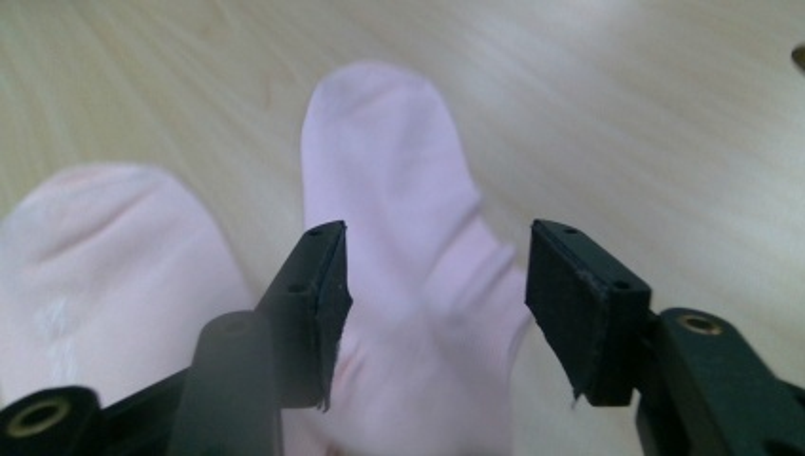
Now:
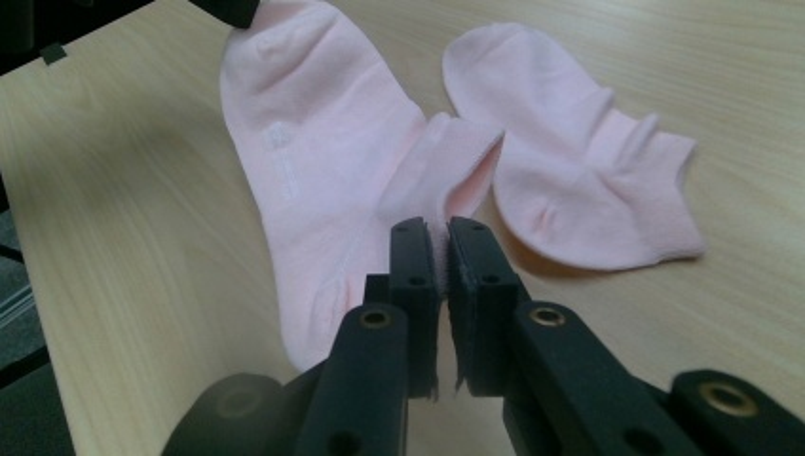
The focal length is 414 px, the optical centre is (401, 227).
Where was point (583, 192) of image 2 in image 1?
[405, 341]
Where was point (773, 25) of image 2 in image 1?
[662, 146]
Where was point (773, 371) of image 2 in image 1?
out of view
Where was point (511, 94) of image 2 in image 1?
[370, 171]
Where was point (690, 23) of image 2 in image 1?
[586, 120]
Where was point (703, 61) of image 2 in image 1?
[585, 176]
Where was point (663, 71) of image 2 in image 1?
[543, 179]
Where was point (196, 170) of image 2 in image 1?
out of view
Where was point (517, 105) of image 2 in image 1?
[371, 190]
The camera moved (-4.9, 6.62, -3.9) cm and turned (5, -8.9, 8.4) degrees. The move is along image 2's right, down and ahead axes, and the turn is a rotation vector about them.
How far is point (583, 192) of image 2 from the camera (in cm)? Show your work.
Match in image 1: (405, 341)
Lens distortion: small
With the camera's turn undone = (405, 341) rotated by (-5, 8.9, -8.4) degrees = (491, 376)
Parallax in y = 376 - 192 = 184 px
Pixels from centre = 376 - 227 = 149 px
Depth = (focal length · move down - pixels from centre · move ahead) / parallax = (414 · 6.62 - 149 · (-3.9)) / 184 = (2740.68 - (-581.1)) / 184 = 3321.78 / 184 = 18.1 cm
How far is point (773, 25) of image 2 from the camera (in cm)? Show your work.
Match in image 1: (662, 146)
Lens distortion: small
With the camera's turn undone = (662, 146) rotated by (-5, 8.9, -8.4) degrees = (742, 130)
Parallax in y = 130 - 25 = 105 px
Pixels from centre = 130 - 227 = -97 px
Depth = (focal length · move down - pixels from centre · move ahead) / parallax = (414 · 6.62 - (-97) · (-3.9)) / 105 = (2740.68 - 378.3) / 105 = 2362.38 / 105 = 22.5 cm
